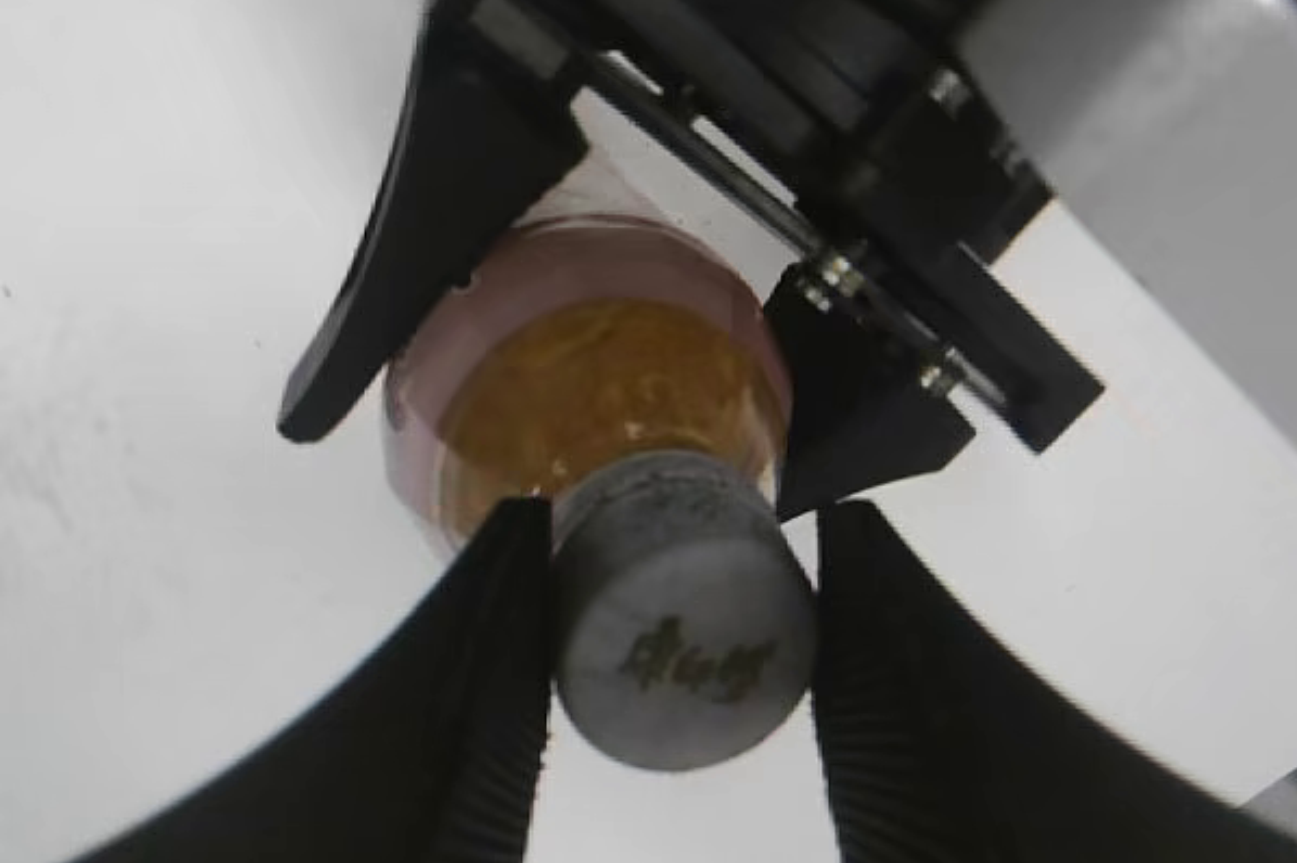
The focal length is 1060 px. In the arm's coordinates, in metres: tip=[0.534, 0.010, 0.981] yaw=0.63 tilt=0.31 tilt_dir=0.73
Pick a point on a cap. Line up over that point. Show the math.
Cap: pixel (679, 634)
Where the gripper would land: (689, 583)
Gap right in the image ≈ -0.006 m
Gap up in the image ≈ 0.005 m (measured in the arm's xy plane; from this camera angle, the point appears below the landing spot)
Image right, in the arm's axes = (cos(yaw), sin(yaw)) = (cos(0.63), sin(0.63)) = (0.808, 0.589)
Image up, in the arm's axes = (-sin(yaw), cos(yaw)) = (-0.589, 0.808)
Move = gap right × image right + gap up × image up = -0.006 × (0.808, 0.589) + 0.005 × (-0.589, 0.808) = (-0.008, 0.001) m
Target = tip + move = (0.534, 0.010) + (-0.008, 0.001) = (0.526, 0.011) m
Length of the move = √((-0.008)² + 0.001²) = 0.008 m
Already lined up (within 0.02 m)? 0.008 < 0.02, so yes
